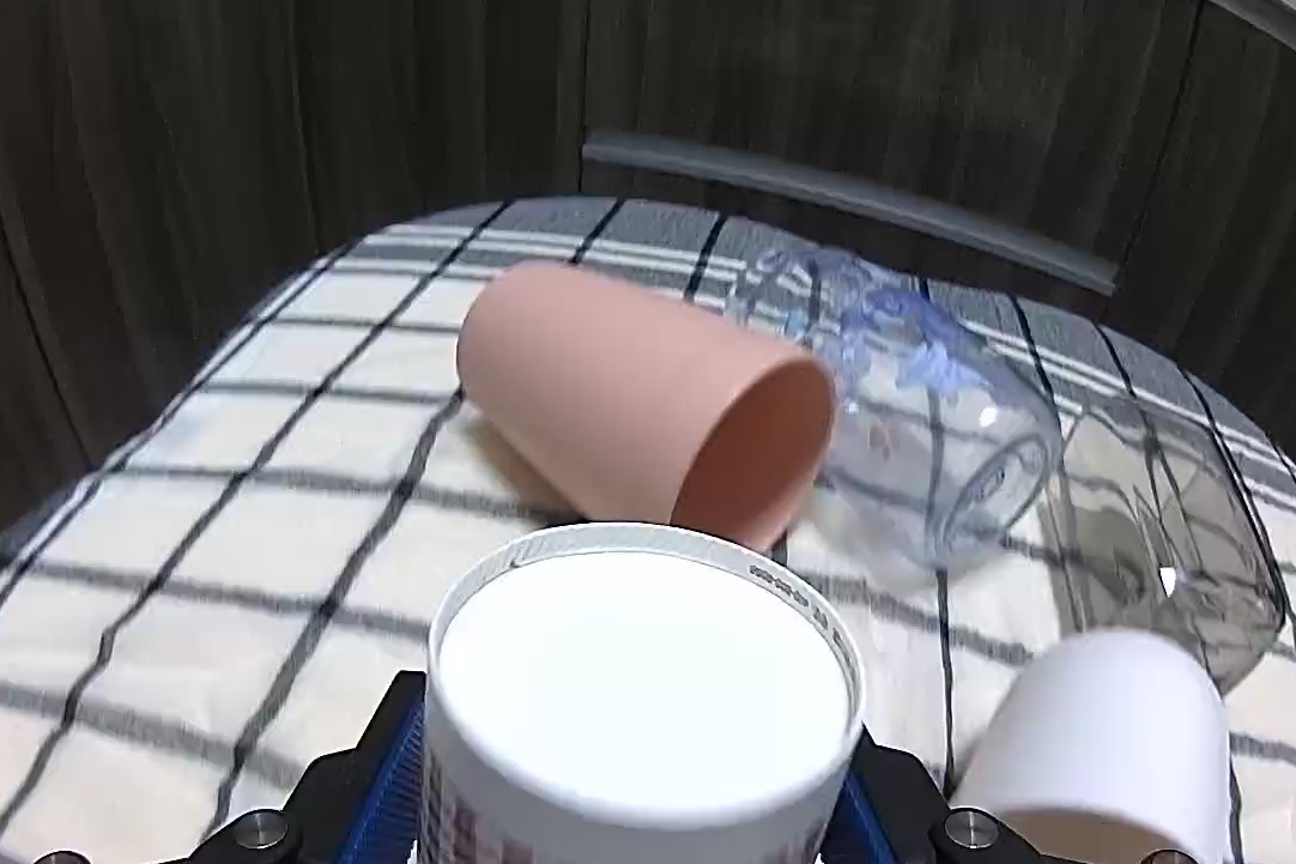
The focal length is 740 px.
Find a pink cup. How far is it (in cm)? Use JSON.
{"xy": [646, 406], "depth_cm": 17.7}
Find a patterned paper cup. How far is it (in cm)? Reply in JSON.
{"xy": [646, 704], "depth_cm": 7.7}
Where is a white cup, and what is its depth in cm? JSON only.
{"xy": [1104, 748], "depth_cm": 10.9}
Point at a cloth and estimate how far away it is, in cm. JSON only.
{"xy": [133, 671], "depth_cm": 17.1}
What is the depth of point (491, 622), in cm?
8.5
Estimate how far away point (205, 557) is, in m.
0.203
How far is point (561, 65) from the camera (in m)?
0.669
